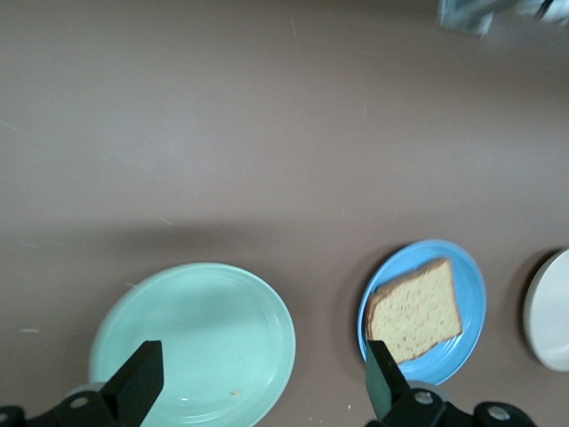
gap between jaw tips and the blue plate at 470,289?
About 419 millimetres.
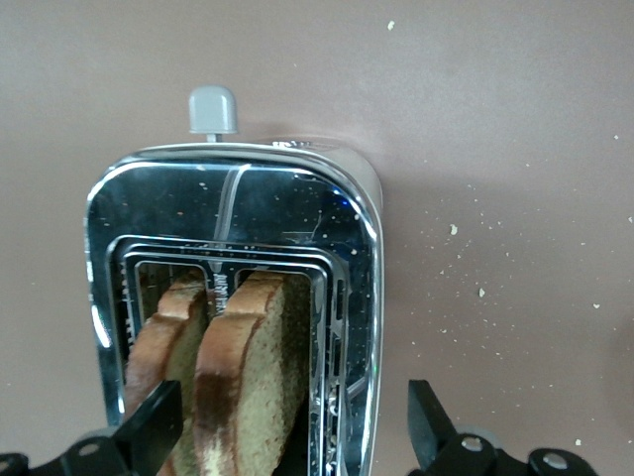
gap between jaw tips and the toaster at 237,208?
About 82 millimetres.
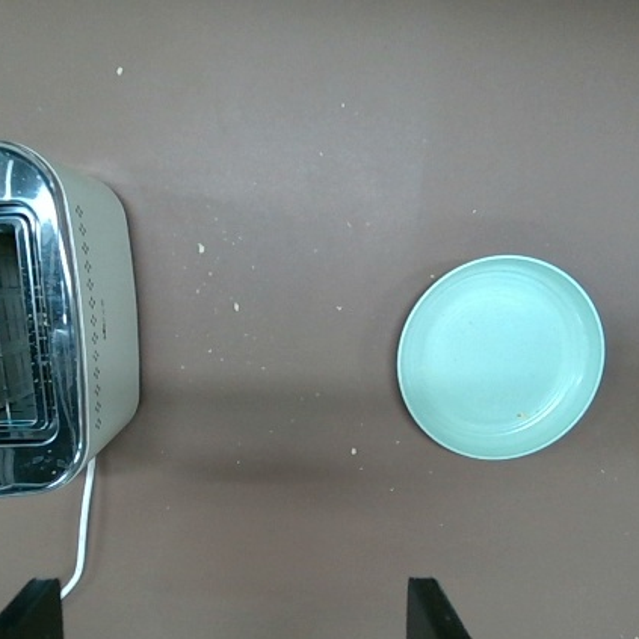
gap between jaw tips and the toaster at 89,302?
About 312 millimetres.
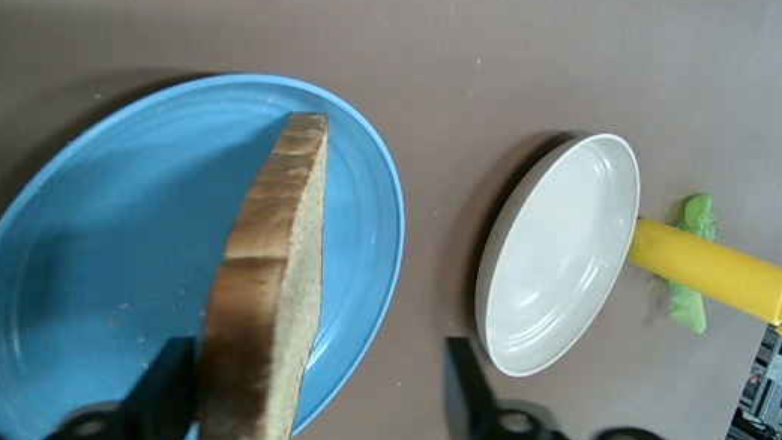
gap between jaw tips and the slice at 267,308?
About 34 millimetres.
